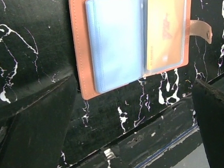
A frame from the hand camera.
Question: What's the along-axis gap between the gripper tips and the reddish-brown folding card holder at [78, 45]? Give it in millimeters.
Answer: About 51 mm.

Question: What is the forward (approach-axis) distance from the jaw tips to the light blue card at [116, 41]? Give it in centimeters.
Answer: About 6.5 cm.

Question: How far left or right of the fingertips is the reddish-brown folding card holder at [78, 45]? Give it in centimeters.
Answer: 5.3 cm left.

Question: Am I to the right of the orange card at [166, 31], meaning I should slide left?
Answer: No.

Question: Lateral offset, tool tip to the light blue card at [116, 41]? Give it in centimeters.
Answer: 1.9 cm left.

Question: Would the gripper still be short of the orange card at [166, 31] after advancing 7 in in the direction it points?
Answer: No.

